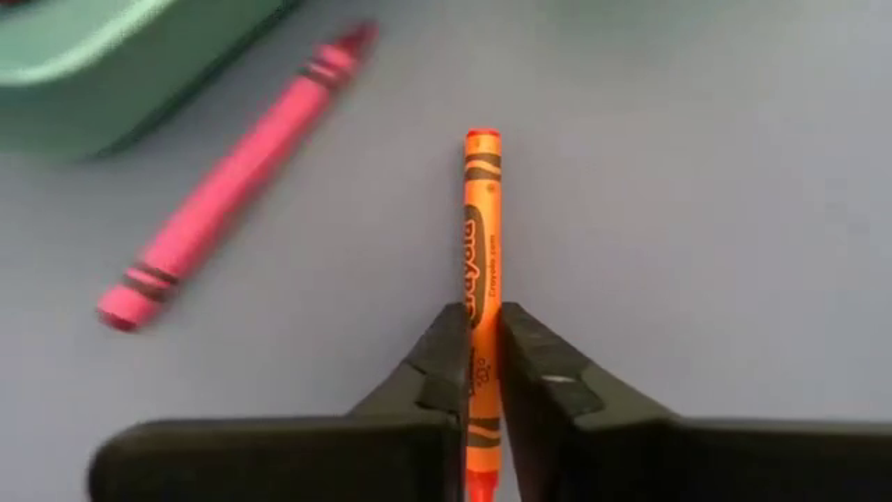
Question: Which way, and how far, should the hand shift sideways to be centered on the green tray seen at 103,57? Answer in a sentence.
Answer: Seen from the wrist camera, the green tray seen at 103,57 is offset from the fingertips by 6.6 cm left.

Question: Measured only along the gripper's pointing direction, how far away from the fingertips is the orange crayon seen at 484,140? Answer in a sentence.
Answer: Counting only the direction the gripper points, the orange crayon seen at 484,140 is ahead of the jaw tips by 1.4 cm.

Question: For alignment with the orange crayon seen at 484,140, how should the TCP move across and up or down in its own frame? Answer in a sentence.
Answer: The in-plane displacement from the gripper axis to the orange crayon seen at 484,140 amounts to 0.1 cm left and 4.2 cm up.

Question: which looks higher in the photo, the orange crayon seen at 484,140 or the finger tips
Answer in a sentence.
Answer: In the photo, the orange crayon seen at 484,140 appears higher than the finger tips.

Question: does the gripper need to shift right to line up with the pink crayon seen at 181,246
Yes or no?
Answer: no

